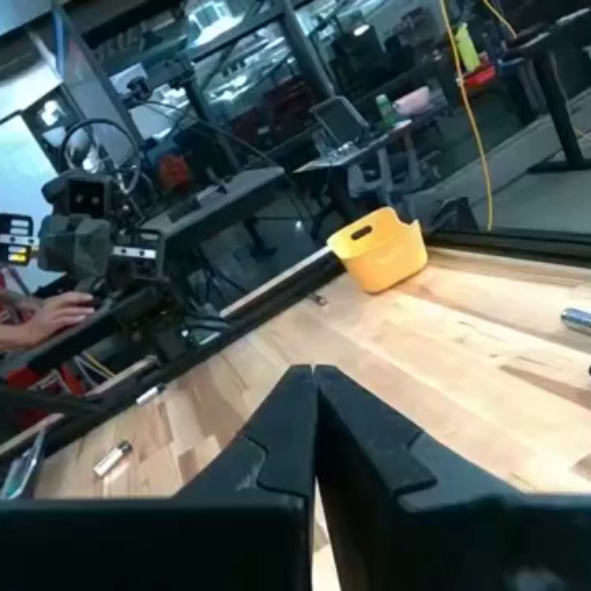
how far left or right do the fingers have to go to be in line with the black-and-copper battery at (580, 320)
Answer in cm.
22.1 cm to the right.
Along the line the hand is pointing, how far ahead of the fingertips does the black-and-copper battery at (580, 320) lie? Answer in cm.
~27.2 cm.
